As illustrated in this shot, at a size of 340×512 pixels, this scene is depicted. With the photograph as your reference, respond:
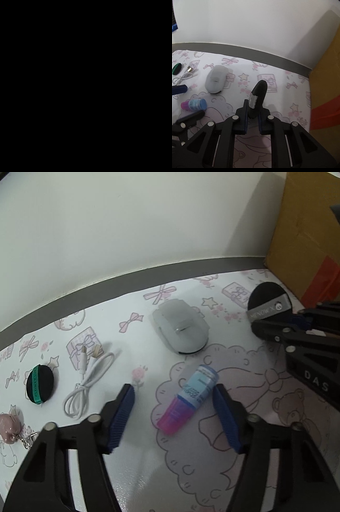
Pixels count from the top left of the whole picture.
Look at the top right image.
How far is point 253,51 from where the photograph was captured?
20.2 centimetres

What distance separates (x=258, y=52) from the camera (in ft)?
0.66

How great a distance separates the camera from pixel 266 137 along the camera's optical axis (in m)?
0.10

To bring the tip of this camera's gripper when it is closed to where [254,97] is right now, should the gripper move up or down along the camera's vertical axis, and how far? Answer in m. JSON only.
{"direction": "up", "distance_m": 0.019}

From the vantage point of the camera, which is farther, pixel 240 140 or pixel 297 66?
pixel 297 66

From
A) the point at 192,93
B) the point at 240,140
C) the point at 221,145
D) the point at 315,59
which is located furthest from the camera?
the point at 315,59

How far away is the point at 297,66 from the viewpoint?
0.627 feet

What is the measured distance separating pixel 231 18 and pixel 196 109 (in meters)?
0.21

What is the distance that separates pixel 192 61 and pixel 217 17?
0.467ft

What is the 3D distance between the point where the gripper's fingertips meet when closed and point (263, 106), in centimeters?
1.9

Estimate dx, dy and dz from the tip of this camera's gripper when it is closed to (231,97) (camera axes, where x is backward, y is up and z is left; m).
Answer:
(-0.003, 0.010, 0.036)

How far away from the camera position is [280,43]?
0.17m

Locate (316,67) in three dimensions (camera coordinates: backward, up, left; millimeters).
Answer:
(-144, 37, -143)

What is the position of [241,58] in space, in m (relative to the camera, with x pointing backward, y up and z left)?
(-0.182, 0.061, 0.035)

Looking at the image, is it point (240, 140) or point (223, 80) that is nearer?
point (240, 140)

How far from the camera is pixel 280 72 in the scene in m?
0.17

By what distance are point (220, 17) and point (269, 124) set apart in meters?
0.24

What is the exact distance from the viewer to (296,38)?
0.14 meters

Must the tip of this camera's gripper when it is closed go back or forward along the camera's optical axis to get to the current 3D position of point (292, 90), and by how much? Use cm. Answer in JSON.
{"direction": "forward", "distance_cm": 2.3}

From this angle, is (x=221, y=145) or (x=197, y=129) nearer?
(x=221, y=145)

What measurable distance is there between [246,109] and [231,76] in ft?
0.27

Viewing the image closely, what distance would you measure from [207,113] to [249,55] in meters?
0.16

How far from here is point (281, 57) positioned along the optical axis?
200 mm

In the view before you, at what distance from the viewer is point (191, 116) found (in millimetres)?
80

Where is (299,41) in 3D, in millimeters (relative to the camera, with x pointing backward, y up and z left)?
(-148, 97, -104)

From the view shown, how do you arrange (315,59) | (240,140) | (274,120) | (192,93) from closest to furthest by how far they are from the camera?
(274,120) < (240,140) < (192,93) < (315,59)

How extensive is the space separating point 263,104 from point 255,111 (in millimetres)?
50
